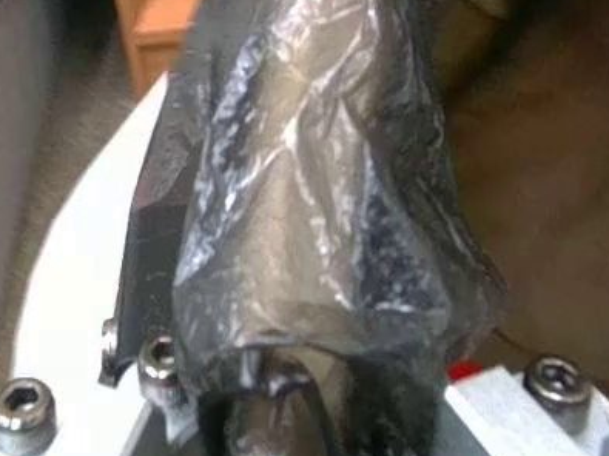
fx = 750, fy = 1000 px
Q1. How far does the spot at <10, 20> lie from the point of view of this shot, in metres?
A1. 0.605 metres.

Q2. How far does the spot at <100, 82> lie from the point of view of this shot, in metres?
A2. 0.798 metres.

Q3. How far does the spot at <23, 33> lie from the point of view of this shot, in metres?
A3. 0.657 metres.

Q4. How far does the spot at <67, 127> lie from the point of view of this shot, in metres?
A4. 0.757 metres.

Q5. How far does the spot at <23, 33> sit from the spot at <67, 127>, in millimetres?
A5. 115 millimetres.

